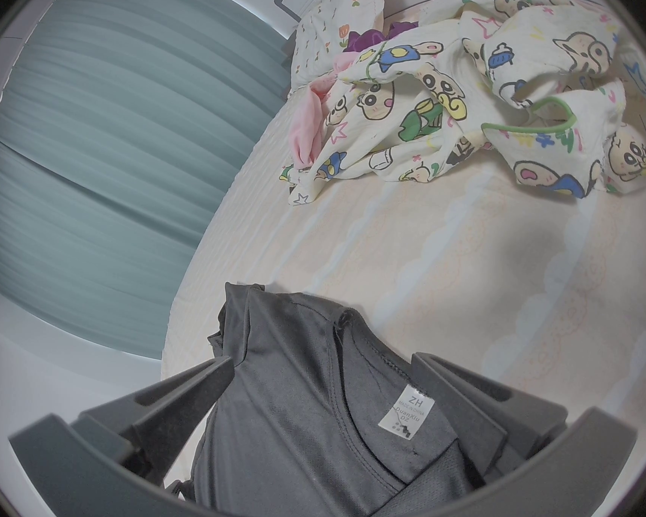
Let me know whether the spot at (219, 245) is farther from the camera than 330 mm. yes
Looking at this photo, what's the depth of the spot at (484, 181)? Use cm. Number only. 11.3
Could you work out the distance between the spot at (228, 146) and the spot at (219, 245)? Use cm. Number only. 93.7
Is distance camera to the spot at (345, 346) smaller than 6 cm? no
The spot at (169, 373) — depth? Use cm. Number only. 62.5
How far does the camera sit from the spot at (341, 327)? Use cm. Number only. 14.8
